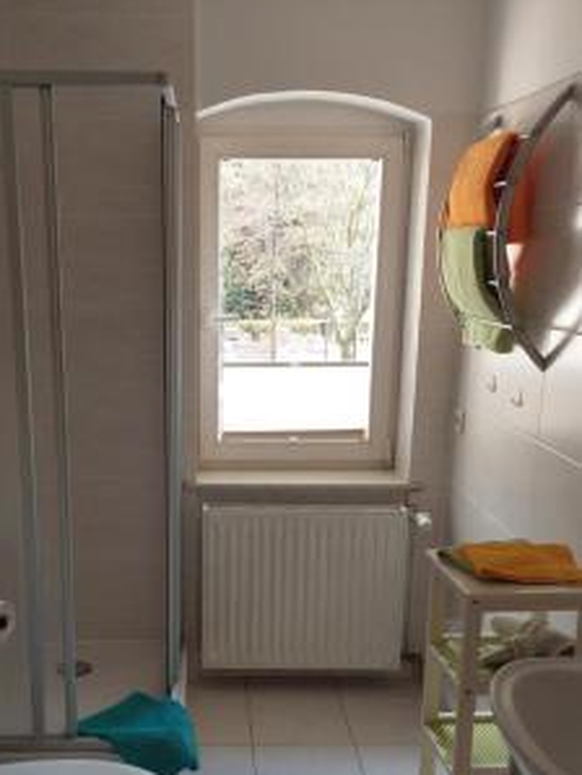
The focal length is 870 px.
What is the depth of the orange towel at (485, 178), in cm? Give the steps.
Opposite edges: (498, 129), (467, 228)
True size ≈ 26.2 cm
Size in pixels = √((498 − 467)² + (228 − 129)²) = 104 px
Distance from the camera = focal length × true size / size in pixels = 870 × 26.2 / 104 = 219.2 cm
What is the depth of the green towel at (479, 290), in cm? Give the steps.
Opposite edges: (459, 227), (486, 351)
True size ≈ 33.1 cm
Size in pixels = √((486 − 459)² + (351 − 227)²) = 127 px
Distance from the camera = focal length × true size / size in pixels = 870 × 33.1 / 127 = 226.7 cm
